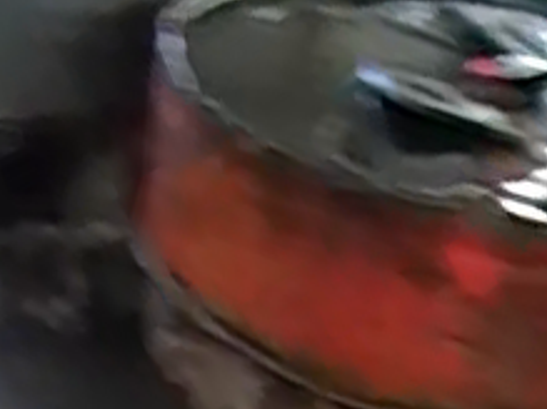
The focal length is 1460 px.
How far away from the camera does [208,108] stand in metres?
1.137

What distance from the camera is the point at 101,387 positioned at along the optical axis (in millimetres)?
1321

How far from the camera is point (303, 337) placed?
1191 mm

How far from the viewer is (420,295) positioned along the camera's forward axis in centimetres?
116.1

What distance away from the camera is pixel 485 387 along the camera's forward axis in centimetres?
110.5

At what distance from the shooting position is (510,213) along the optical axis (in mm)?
1142

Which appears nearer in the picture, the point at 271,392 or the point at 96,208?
the point at 271,392

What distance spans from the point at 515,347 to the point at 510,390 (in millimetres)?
38

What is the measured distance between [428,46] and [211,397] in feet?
1.277

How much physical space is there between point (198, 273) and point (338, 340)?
124mm

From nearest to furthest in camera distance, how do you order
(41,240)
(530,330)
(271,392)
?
(530,330) < (271,392) < (41,240)

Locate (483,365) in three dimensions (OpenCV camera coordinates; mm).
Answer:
(153, 118, 1094)

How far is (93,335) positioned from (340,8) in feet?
1.255

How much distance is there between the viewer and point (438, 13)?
1369 millimetres

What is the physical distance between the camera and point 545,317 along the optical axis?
1079 millimetres

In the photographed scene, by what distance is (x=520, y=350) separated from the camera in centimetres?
108.8

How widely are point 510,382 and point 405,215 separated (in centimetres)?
15.3

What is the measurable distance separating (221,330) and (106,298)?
0.731ft

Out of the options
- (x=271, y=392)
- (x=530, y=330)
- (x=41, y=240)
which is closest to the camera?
(x=530, y=330)

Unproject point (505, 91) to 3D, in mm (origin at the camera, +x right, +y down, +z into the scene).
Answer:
(203, -100, 1306)

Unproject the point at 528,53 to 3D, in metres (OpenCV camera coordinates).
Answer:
(0.224, -0.134, 1.315)

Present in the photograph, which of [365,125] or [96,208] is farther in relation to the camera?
[96,208]
